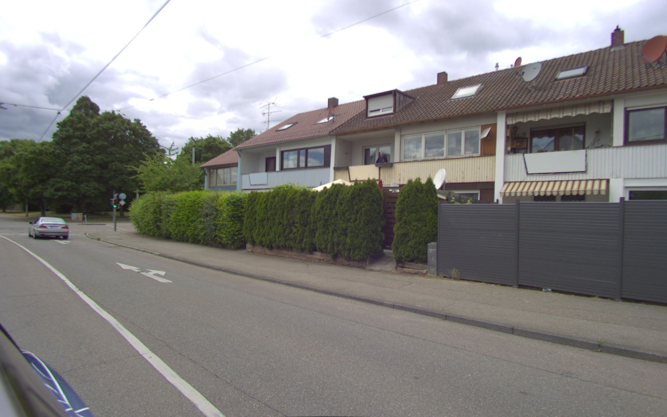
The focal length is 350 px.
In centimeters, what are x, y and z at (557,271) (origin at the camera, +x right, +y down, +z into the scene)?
(473, 130, 716)

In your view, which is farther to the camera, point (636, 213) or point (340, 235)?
point (340, 235)

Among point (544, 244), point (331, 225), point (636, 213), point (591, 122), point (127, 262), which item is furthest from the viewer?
point (591, 122)

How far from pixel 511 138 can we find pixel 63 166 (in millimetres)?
67882

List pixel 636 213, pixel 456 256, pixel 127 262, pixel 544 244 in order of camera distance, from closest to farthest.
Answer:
pixel 636 213 < pixel 544 244 < pixel 456 256 < pixel 127 262

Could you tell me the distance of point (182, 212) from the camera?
1828 cm

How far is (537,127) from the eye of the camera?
1508 cm

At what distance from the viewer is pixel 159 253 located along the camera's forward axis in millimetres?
15022

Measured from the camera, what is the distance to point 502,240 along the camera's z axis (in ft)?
25.7

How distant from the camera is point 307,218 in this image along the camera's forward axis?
12103 millimetres

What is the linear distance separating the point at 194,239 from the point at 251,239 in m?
5.55

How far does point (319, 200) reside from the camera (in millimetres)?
11552

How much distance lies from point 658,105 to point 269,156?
2135 cm

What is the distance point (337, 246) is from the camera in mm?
11031

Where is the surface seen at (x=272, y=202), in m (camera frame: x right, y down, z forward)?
(-2.13, -0.19, 13.31)

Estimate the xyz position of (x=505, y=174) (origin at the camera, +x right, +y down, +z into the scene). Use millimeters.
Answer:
(7307, -1327, 14265)

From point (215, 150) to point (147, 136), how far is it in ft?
44.1

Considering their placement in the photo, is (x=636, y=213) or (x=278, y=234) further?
(x=278, y=234)

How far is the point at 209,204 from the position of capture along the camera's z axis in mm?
16589

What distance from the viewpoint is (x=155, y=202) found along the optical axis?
21833 millimetres

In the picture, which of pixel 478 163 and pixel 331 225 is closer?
pixel 331 225

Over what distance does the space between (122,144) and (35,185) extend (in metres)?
13.3

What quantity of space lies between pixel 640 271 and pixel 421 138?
11507mm
